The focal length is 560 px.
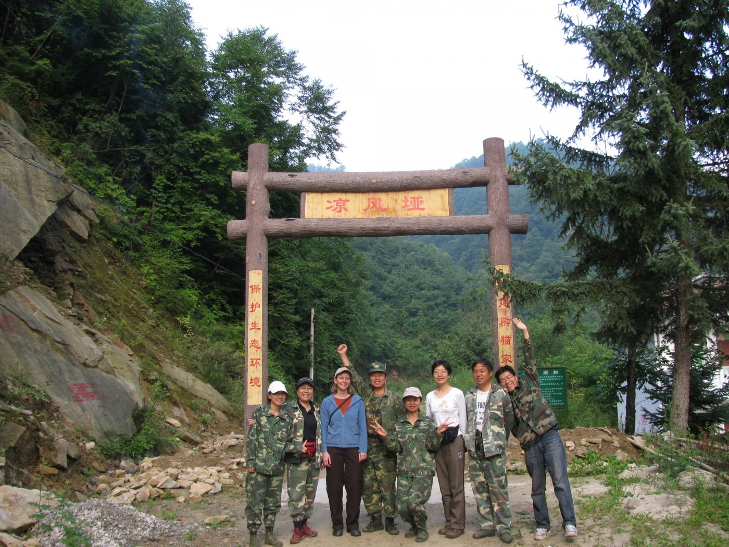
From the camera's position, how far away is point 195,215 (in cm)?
1302

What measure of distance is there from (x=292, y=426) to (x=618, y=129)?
483 centimetres

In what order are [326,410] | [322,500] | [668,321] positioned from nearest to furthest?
[326,410] < [322,500] < [668,321]

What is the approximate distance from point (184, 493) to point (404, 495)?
2576 mm

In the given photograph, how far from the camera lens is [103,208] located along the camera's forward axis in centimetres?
1162

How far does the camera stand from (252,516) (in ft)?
14.3

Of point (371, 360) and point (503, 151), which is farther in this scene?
point (371, 360)

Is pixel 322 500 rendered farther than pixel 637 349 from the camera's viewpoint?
No

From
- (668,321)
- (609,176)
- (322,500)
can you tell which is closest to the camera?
(322,500)

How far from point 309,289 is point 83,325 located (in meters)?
8.22

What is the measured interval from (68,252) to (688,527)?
910cm

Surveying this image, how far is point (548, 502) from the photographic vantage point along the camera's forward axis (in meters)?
5.22

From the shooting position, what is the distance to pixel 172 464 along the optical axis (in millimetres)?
6457

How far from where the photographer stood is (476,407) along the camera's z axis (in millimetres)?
4473

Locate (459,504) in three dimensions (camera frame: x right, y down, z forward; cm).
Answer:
(75, 182, 443)

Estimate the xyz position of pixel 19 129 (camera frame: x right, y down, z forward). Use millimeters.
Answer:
(-5573, -2317, 9031)

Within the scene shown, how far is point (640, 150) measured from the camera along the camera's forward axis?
6.27m

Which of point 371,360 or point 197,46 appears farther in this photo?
point 371,360

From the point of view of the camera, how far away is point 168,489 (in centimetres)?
569

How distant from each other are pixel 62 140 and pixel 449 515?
11.9 meters

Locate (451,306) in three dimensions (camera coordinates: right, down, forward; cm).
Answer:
(595, 222, 3812)

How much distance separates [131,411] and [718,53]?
27.9 feet

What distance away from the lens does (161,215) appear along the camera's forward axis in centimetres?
1303
